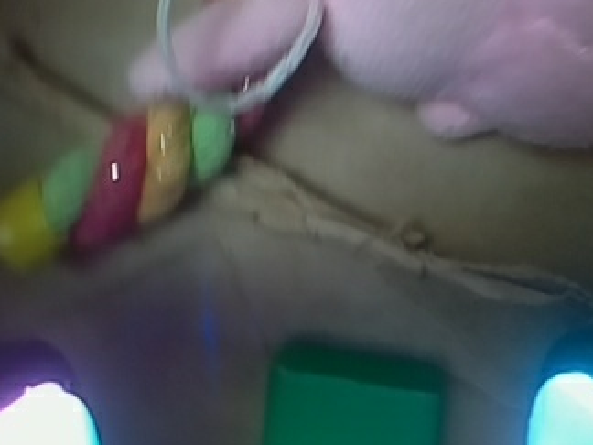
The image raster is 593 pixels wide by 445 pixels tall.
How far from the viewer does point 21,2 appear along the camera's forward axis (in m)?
0.138

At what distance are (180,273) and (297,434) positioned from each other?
1.70 inches

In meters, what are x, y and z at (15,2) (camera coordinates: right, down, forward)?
(-0.067, -0.052, 0.138)

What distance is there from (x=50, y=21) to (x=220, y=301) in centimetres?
7.7

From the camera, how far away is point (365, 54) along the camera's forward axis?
10.9cm

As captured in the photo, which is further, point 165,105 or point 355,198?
point 355,198

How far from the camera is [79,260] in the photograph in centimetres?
13.7

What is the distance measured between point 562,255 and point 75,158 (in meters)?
0.110

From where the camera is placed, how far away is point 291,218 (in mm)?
133

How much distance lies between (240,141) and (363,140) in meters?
0.029

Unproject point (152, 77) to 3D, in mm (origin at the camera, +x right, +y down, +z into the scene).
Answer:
(-24, -24, 99)

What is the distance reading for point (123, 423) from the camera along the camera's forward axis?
0.140 metres

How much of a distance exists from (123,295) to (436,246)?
7.3 cm

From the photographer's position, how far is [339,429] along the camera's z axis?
0.123m

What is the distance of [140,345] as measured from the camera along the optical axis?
13.9cm

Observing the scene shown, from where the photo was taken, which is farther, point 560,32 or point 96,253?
point 96,253

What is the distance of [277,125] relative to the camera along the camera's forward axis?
0.459 ft

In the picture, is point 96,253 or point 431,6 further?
point 96,253

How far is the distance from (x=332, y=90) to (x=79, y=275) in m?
0.072

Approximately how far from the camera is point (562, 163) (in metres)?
0.140

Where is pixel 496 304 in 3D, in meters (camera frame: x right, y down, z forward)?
(0.043, 0.018, 0.130)
